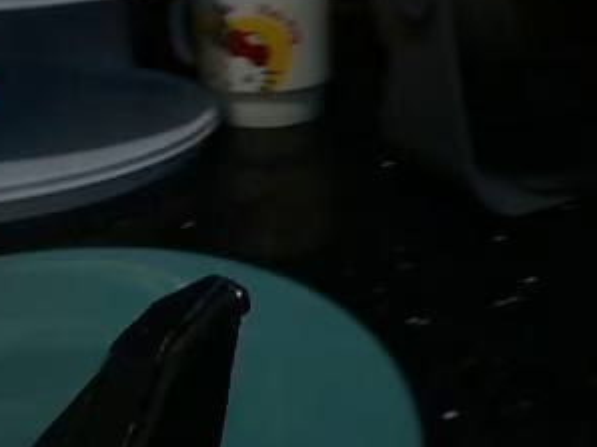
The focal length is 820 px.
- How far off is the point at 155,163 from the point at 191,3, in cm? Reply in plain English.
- Straight-line distance, the point at 191,3 to the point at 155,163: 12.1 centimeters.
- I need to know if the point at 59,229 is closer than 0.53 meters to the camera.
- Yes
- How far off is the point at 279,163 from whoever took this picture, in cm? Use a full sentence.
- The distance from the camera to the point at 279,163 is 42.4 centimeters.
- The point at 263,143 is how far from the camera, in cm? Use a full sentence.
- The camera is separated from the point at 263,143 by 45.3 centimeters.
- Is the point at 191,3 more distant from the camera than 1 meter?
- No
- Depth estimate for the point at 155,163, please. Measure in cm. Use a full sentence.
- From the lens, the point at 155,163 is about 40.9 centimeters away.
